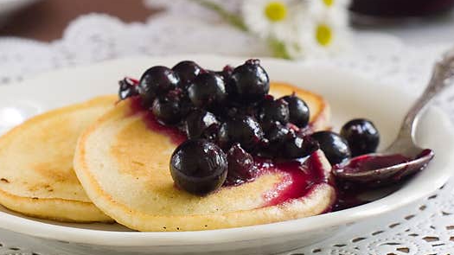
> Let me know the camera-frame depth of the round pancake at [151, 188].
51.2 centimeters.
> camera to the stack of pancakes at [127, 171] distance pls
51.8 centimeters.
